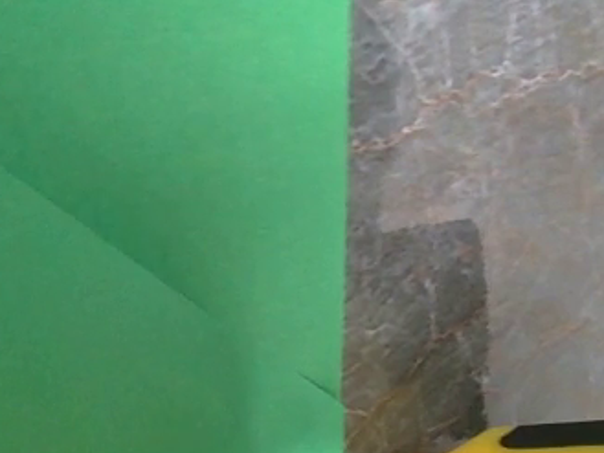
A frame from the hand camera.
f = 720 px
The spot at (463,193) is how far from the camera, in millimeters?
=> about 116mm
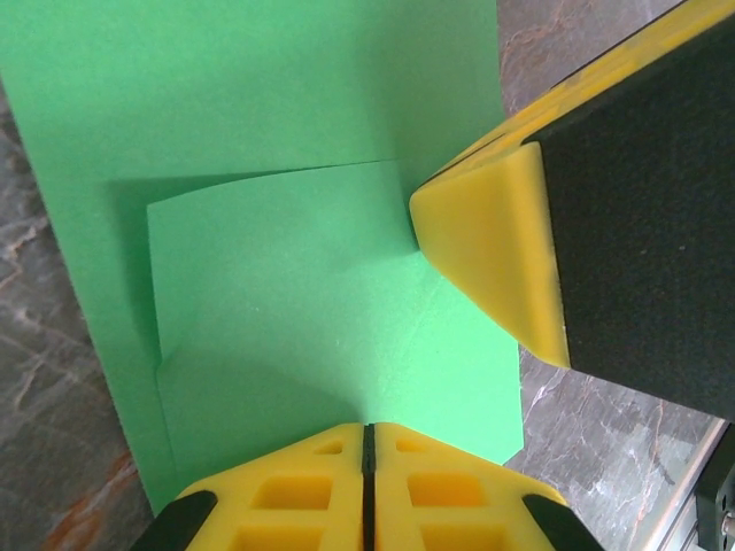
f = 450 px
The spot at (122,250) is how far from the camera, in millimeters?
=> about 63mm
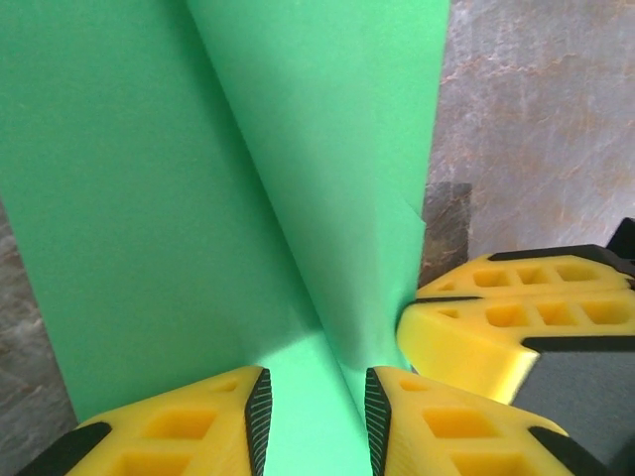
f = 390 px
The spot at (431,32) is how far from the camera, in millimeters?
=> about 96mm
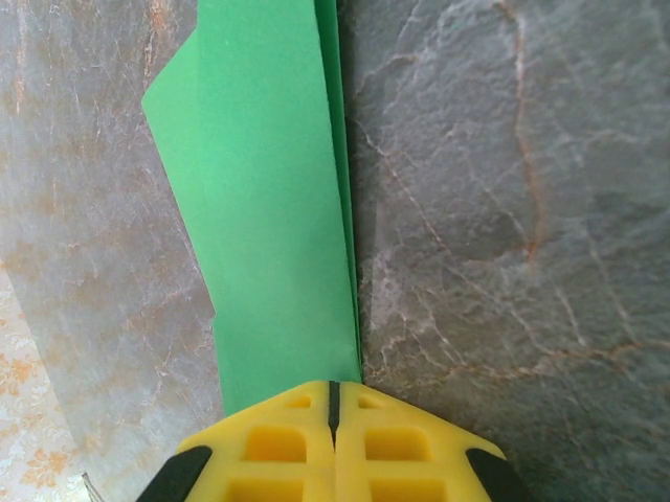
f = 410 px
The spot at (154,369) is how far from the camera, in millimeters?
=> about 191mm
